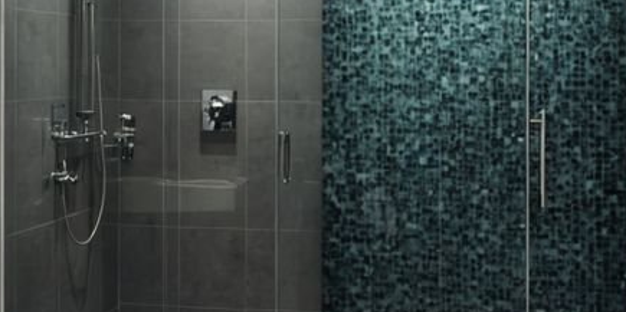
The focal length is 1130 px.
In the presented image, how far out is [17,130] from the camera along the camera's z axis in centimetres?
406

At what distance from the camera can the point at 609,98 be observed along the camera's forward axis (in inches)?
146

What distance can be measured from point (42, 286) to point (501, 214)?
1644 millimetres

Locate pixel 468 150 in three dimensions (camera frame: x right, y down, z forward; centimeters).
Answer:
(51, -2, 382)

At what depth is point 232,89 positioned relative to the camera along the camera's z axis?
394 centimetres

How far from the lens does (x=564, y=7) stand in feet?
12.3

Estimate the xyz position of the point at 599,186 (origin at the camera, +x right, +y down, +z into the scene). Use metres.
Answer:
(0.91, 0.10, 3.71)

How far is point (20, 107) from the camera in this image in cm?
404

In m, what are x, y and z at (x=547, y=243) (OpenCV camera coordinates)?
(0.77, 0.29, 3.79)

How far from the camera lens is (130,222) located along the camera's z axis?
158 inches

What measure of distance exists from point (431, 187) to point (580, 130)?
0.52m

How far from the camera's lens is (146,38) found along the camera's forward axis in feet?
13.0

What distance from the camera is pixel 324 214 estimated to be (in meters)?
3.92

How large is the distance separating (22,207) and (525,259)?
5.85 ft

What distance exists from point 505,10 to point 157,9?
1.19m

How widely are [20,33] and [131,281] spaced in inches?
38.6

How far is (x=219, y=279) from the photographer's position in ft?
13.0

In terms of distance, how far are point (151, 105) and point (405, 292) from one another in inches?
43.2
